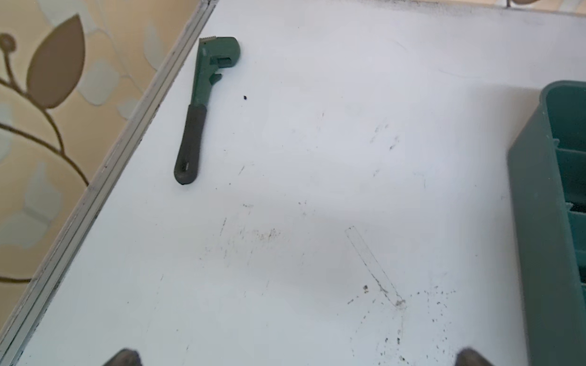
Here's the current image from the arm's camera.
**How far back from the lens is pixel (x=516, y=237)?**
roughly 0.315 meters

**Need depth of pixel (x=451, y=37) from the camera.**
roughly 0.454 meters

**I need to know: is pixel (x=55, y=187) over 0.7 meters from the camera?**
no

